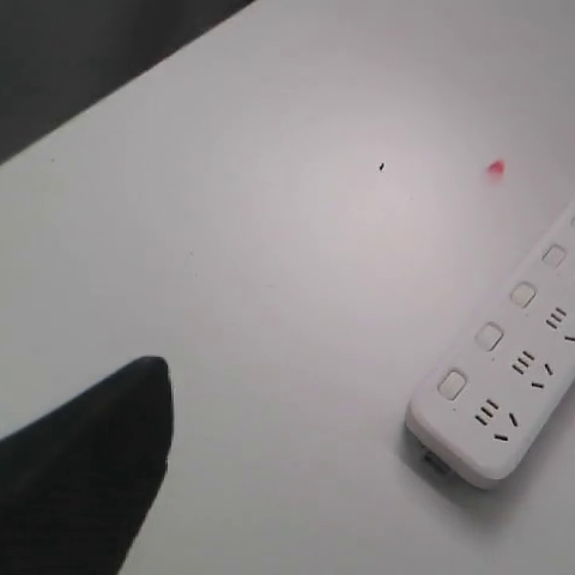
Question: Estimate the straight-line distance from the gripper tips to the power strip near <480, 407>. Measure in cm.
Answer: 24.1 centimetres

Question: How much reach is still needed along the approach axis to get level with the switch near <454, 382>, in cm?
Answer: 20.5 centimetres

Question: can u tell if the switch near <454, 382> is left or right of gripper
Answer: right

